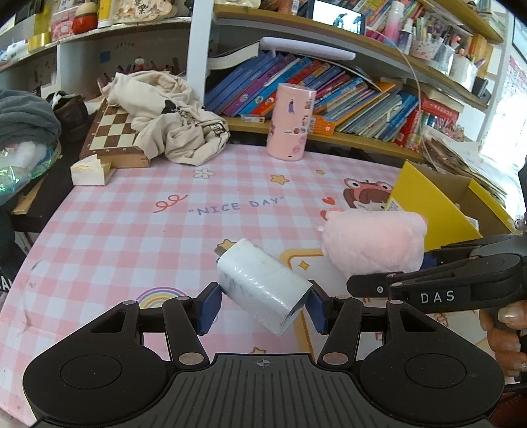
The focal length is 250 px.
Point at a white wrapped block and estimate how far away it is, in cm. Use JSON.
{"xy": [262, 286], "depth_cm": 12.2}
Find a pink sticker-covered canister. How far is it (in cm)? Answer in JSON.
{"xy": [290, 122], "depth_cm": 47.5}
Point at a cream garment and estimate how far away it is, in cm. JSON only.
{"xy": [165, 115], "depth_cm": 40.1}
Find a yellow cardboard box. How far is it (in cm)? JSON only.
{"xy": [428, 204], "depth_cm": 30.1}
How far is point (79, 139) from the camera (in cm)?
38.4
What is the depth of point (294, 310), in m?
0.12
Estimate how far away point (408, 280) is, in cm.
13.1
